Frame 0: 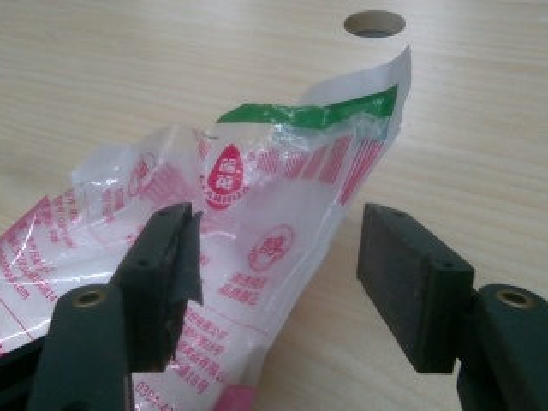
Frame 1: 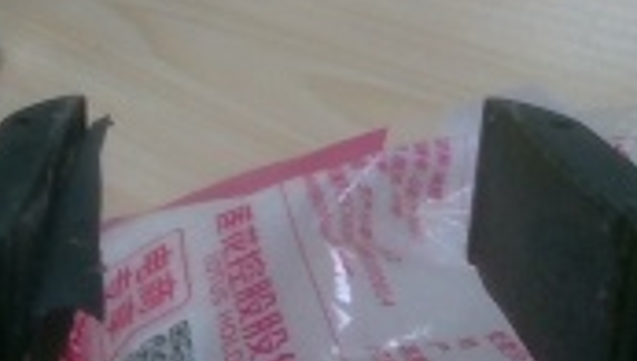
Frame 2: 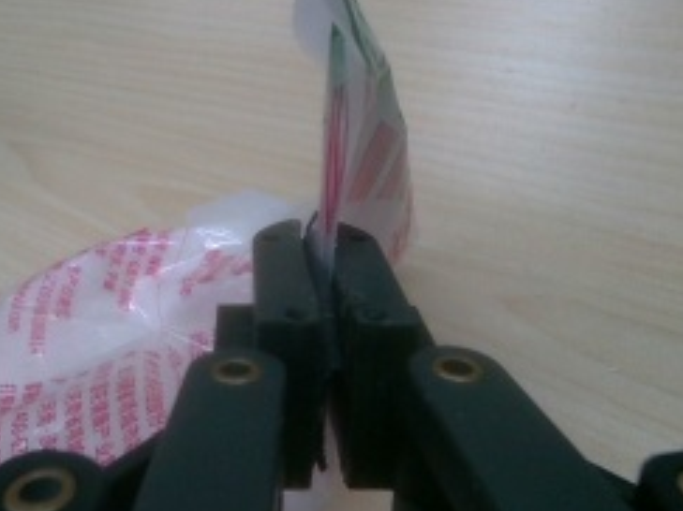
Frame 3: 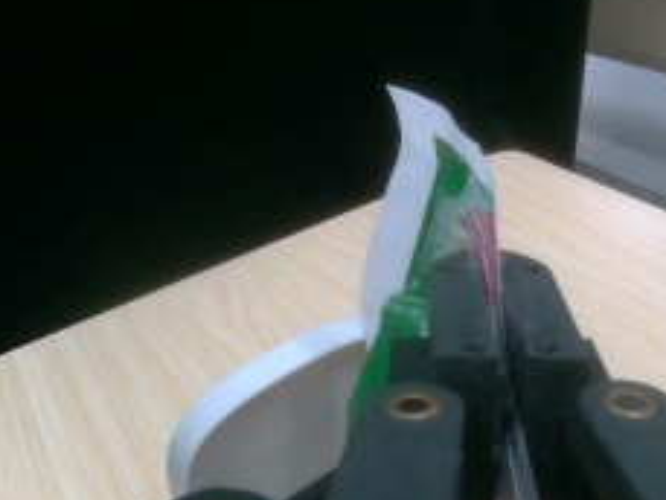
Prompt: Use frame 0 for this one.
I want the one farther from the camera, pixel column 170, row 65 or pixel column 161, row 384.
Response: pixel column 170, row 65

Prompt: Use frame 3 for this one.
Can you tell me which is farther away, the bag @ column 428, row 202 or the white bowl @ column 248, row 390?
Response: the white bowl

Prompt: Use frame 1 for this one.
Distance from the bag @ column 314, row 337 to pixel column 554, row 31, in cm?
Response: 17.0 cm

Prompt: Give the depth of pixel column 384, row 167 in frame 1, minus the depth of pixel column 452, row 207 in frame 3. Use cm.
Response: 4.9 cm

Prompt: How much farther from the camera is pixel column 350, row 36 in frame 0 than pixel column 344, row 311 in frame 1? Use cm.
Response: 17.3 cm

